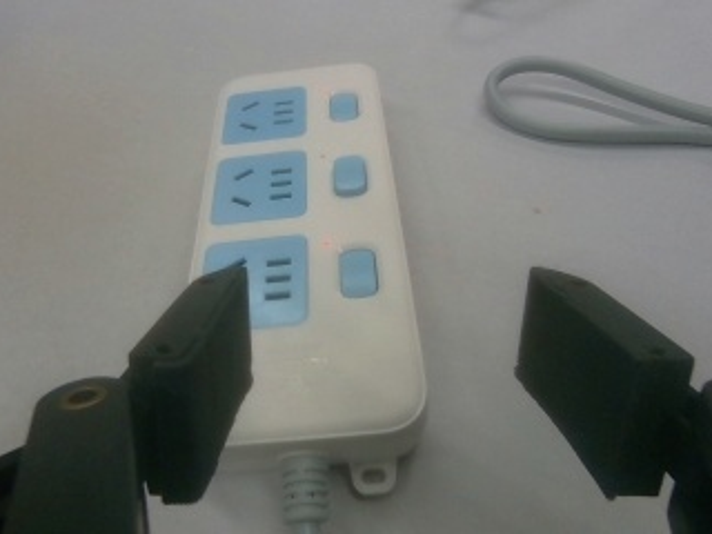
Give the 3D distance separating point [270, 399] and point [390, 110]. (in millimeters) roughly 165 millimeters
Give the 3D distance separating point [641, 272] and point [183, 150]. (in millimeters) roughly 206 millimeters
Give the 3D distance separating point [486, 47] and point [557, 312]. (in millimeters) roughly 226 millimeters
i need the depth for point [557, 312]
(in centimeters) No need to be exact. That's 8 centimeters.
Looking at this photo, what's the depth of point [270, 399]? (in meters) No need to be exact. The depth is 0.13 meters.
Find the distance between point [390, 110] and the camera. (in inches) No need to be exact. Around 10 inches.
